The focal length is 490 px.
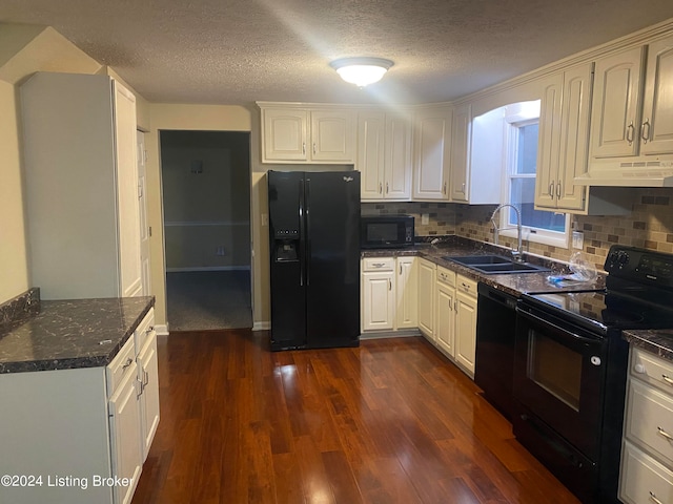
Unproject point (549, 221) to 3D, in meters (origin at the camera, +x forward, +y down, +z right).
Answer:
(3.80, -0.24, 1.65)

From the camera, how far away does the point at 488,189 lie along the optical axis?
4375mm

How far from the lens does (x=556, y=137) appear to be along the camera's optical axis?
3.12 metres

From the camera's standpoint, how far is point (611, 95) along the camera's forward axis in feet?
8.75

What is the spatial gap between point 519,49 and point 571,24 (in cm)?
45

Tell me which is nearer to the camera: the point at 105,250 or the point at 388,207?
the point at 105,250

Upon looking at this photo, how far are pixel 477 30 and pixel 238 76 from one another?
173 cm

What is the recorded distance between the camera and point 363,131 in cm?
480

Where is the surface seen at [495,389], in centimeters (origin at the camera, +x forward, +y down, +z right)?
(326, 91, 106)

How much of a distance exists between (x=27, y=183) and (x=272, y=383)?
7.03ft

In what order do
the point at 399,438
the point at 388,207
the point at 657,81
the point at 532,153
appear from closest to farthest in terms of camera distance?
the point at 657,81
the point at 399,438
the point at 532,153
the point at 388,207

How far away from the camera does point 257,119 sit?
15.7 feet

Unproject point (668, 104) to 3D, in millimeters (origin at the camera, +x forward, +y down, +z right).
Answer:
(2314, -697, 1566)

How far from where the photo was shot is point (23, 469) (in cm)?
184

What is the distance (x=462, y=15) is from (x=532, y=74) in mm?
1380

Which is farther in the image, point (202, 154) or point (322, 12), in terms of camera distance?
point (202, 154)

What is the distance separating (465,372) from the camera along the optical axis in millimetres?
3889

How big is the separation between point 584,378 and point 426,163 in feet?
9.55

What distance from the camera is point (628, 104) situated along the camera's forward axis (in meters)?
2.55

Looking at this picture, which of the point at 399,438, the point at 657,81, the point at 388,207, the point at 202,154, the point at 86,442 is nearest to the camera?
the point at 86,442

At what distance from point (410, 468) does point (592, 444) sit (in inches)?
35.8

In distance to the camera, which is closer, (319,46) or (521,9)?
(521,9)

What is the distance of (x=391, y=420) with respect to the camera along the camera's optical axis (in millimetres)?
3176
